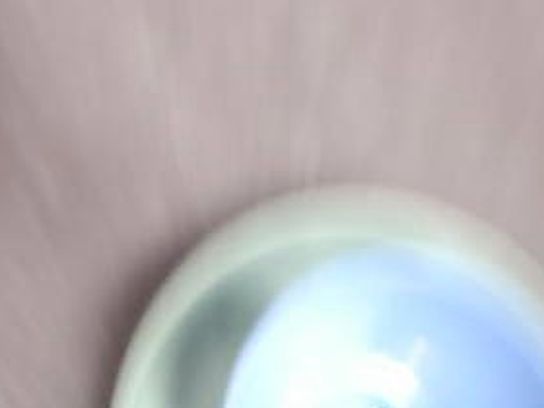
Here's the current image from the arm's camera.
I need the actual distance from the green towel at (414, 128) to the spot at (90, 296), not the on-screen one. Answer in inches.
no green towel in this image
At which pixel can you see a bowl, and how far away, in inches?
(482, 393), 14.3 in
